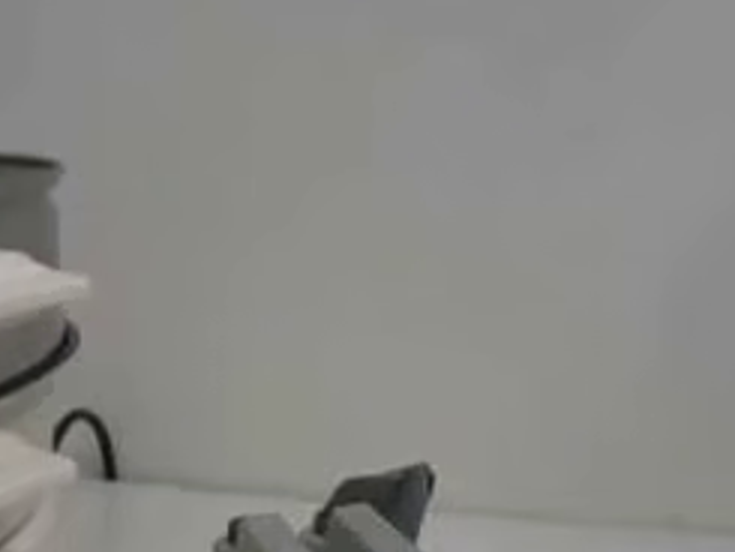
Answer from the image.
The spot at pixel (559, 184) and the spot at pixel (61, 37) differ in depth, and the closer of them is the spot at pixel (559, 184).
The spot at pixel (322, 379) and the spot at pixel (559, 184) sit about 19 cm from each other.
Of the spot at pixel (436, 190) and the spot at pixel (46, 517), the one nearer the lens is the spot at pixel (46, 517).
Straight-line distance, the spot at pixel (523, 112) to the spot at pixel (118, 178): 26 cm.
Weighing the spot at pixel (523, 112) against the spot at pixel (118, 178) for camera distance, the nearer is the spot at pixel (523, 112).
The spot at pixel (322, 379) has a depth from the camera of 63 cm.
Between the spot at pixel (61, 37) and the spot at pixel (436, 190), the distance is 26 cm.
